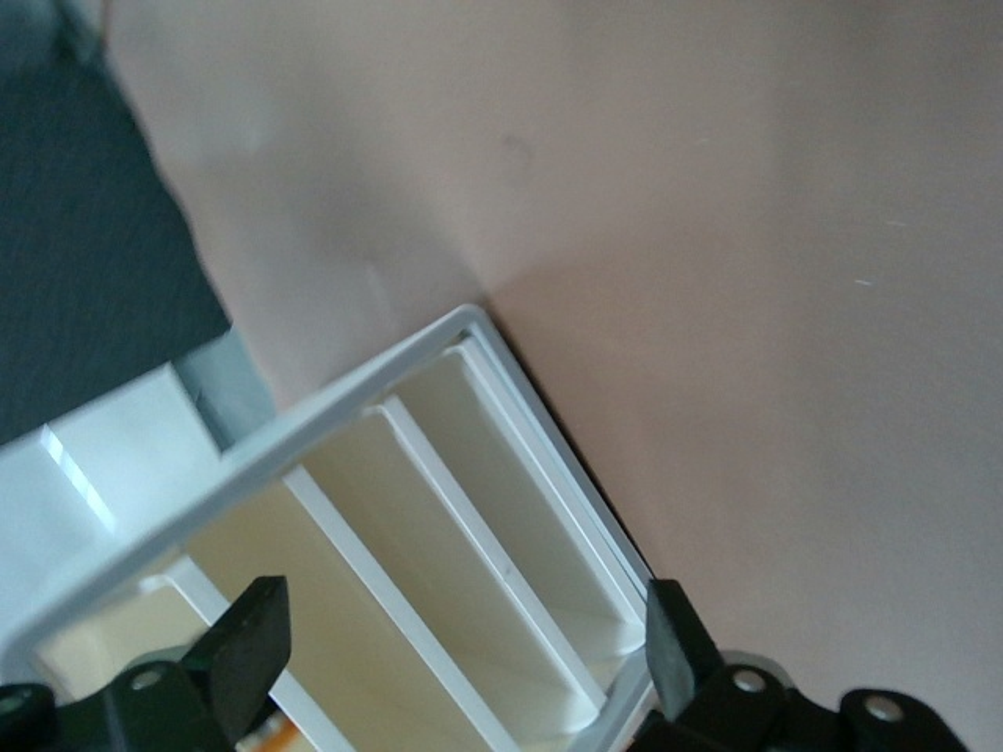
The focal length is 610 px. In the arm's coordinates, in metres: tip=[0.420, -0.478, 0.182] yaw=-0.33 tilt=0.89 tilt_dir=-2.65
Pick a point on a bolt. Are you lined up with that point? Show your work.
Bolt: at (879, 705)
Going straight down, the gripper lands at: (749, 309)
Gap right in the image: about 0.084 m
Gap up in the image: about 0.051 m, ignoring height (the point only appears below the landing spot because of the viewpoint)
Image right, in the arm's axes = (cos(yaw), sin(yaw)) = (cos(-0.33), sin(-0.33)) = (0.946, -0.324)
Image up, in the arm's axes = (-sin(yaw), cos(yaw)) = (0.324, 0.946)
Move = gap right * image right + gap up * image up = 0.084 * (0.946, -0.324) + 0.051 * (0.324, 0.946) = (0.096, 0.021) m
Goal = tip + move = (0.420, -0.478) + (0.096, 0.021) = (0.516, -0.457) m
Length of the move = sqrt(0.096^2 + 0.021^2) = 0.098 m
Lined up (within 0.02 m)? 0.098 >= 0.02, so no
